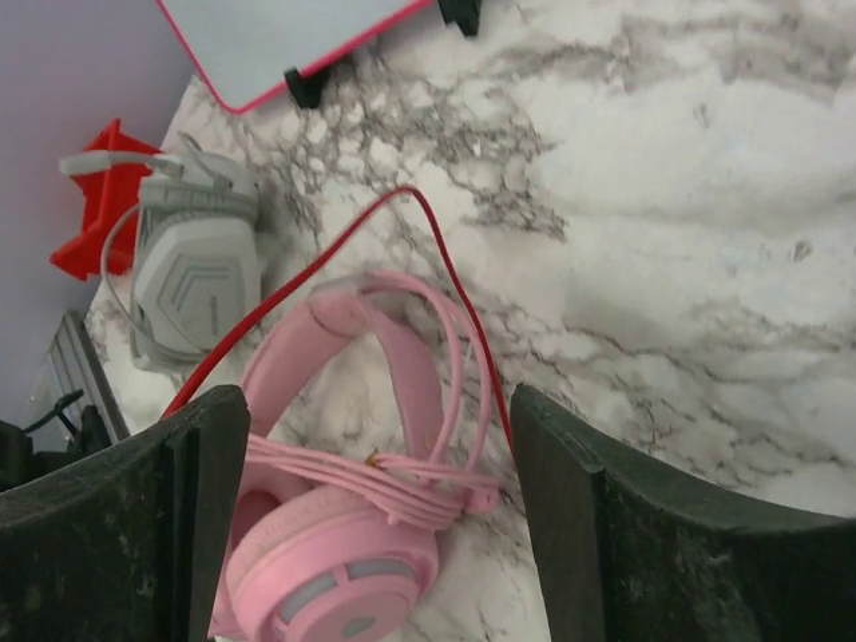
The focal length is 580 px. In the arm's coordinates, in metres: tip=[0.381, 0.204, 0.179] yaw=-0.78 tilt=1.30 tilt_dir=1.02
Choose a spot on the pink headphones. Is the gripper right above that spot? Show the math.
Pink headphones: at (332, 561)
Going straight down, the gripper lands at: (612, 454)
Error right in the picture ~ -0.097 m
Error up in the picture ~ -0.044 m
Picture right, in the arm's axes = (cos(yaw), sin(yaw)) = (cos(-0.78), sin(-0.78)) = (0.711, -0.703)
Picture up, in the arm's axes = (-sin(yaw), cos(yaw)) = (0.703, 0.711)
Move = error right * picture right + error up * picture up = -0.097 * (0.711, -0.703) + (-0.044) * (0.703, 0.711) = (-0.100, 0.037) m
Goal = tip + move = (0.381, 0.204) + (-0.100, 0.037) = (0.281, 0.241) m
Length of the move = sqrt((-0.100)**2 + 0.037**2) = 0.107 m
Lined up (within 0.02 m)? 0.107 >= 0.02, so no
